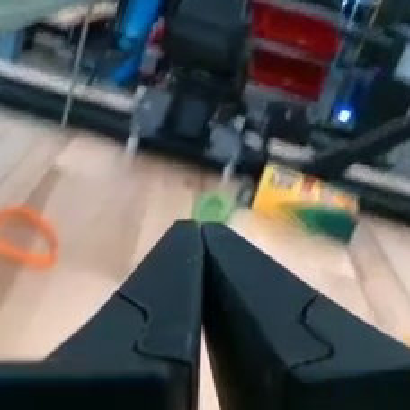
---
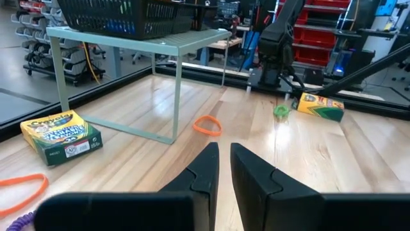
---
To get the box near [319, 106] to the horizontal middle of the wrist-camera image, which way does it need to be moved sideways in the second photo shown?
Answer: Left.
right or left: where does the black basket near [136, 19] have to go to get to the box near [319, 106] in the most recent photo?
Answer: Right.
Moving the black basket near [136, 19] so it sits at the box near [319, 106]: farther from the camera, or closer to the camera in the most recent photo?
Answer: Farther.
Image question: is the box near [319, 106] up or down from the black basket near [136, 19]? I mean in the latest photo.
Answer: Down.
